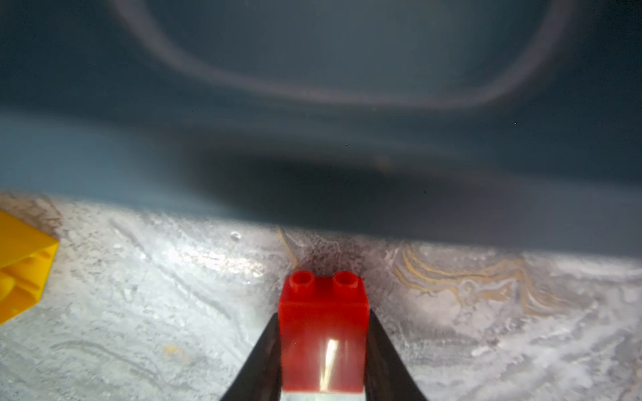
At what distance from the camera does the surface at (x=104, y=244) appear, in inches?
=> 3.5 in
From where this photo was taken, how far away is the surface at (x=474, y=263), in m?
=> 0.090 m
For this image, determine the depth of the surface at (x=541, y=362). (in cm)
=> 10.2 cm
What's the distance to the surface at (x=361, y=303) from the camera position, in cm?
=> 7.8 cm
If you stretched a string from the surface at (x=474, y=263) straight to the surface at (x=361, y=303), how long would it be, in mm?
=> 50 mm
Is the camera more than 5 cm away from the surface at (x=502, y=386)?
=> yep
